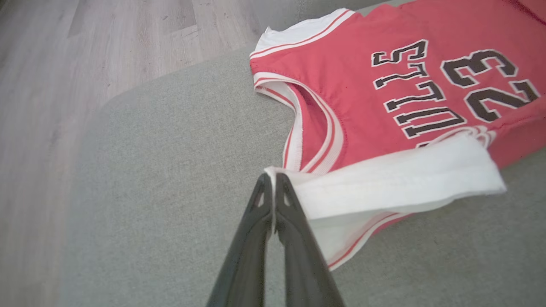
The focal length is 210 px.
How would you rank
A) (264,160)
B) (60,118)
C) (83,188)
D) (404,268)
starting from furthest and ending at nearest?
(60,118) → (83,188) → (264,160) → (404,268)

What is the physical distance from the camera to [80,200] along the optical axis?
24.5 cm

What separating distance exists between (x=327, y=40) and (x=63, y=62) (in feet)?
4.43

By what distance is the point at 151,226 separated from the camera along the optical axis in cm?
20.8

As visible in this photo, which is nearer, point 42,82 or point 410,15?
point 410,15

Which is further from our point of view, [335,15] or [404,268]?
[335,15]

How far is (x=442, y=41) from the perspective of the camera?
0.777 feet

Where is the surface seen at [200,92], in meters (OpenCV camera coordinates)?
(-0.095, -0.094, 0.276)

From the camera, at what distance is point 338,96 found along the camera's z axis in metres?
0.23

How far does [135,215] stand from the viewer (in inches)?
8.54

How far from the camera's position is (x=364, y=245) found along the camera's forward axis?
17.0cm

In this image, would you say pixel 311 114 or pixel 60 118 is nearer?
pixel 311 114

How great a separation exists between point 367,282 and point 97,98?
3.603ft

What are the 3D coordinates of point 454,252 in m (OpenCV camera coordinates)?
(0.145, 0.072, 0.160)

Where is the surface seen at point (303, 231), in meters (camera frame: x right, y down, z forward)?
(0.010, 0.023, 0.070)

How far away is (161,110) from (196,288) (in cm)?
21.9

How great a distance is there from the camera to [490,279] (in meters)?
0.15

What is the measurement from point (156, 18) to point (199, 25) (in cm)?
27.0

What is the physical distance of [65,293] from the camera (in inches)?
8.05

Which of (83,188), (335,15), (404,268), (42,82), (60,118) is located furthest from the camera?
(42,82)

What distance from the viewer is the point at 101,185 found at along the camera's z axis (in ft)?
0.80

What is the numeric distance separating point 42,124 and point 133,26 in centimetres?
61.6

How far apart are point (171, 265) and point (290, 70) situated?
0.799 feet
